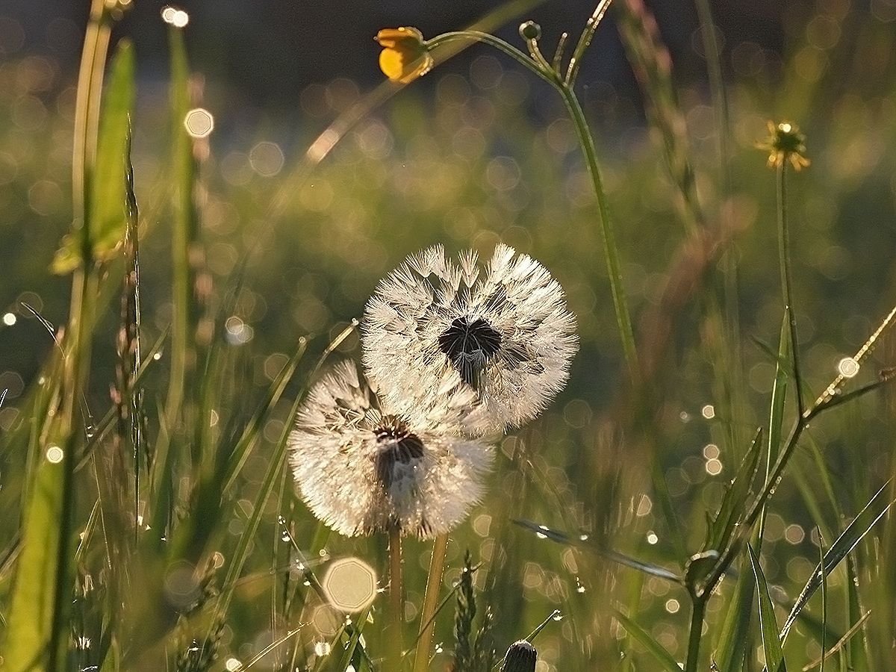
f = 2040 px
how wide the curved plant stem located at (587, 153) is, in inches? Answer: About 0.1 inches.
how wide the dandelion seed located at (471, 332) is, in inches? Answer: About 1.9 inches.
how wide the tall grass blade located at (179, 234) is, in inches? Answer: About 0.2 inches.
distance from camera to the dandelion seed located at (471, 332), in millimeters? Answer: Maybe 450 millimeters.
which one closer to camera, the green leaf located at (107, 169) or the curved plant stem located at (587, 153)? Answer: The green leaf is closer.
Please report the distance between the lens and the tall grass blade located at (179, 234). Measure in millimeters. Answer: The depth is 422 millimeters.
